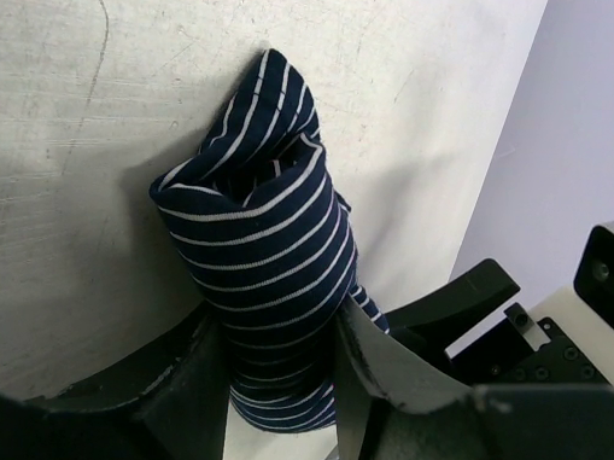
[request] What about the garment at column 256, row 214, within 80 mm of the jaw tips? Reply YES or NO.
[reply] YES
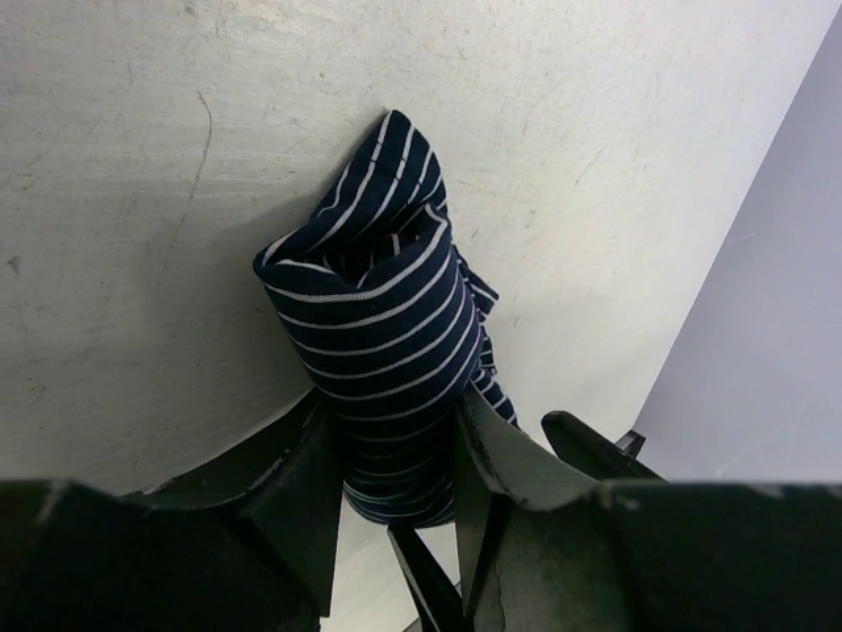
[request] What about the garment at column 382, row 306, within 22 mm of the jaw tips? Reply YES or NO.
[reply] NO
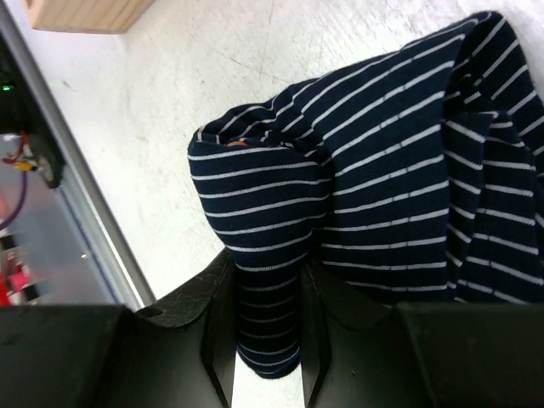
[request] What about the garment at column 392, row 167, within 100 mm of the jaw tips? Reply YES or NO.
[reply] YES
